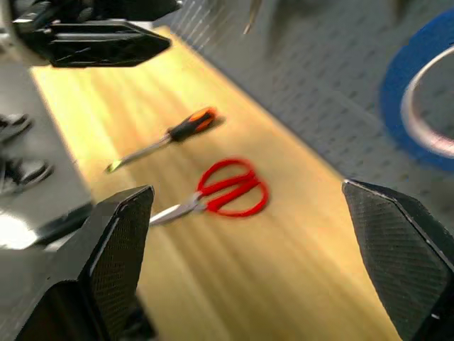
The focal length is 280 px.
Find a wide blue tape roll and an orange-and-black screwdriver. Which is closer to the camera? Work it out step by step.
Wide blue tape roll: pixel (434, 38), depth ≈ 19.7 cm
Orange-and-black screwdriver: pixel (199, 121), depth ≈ 44.2 cm
Comparison: 19.7 < 44.2
Answer: wide blue tape roll
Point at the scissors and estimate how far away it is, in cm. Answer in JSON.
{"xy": [243, 182], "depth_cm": 37.9}
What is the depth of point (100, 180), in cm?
38.8
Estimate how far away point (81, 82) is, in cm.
53.5
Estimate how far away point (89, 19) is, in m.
0.203
